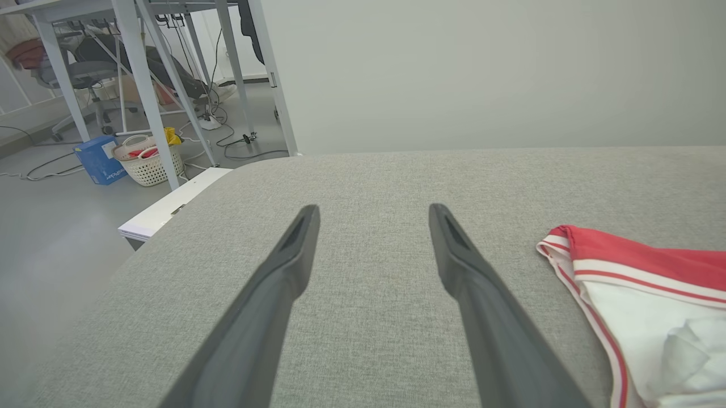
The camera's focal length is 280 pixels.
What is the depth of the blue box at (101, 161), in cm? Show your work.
Physical size ≈ 22.4 cm
Edge pixels: (92, 139), (110, 183)
Size in pixels = sqrt((110 - 92)^2 + (183 - 139)^2) = 48 px
Distance = focal length * physical size / size in pixels = 280 * 22.4 / 48 = 130.7 cm
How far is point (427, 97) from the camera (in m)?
0.622
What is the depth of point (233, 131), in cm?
181.9
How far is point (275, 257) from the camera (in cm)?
7.9
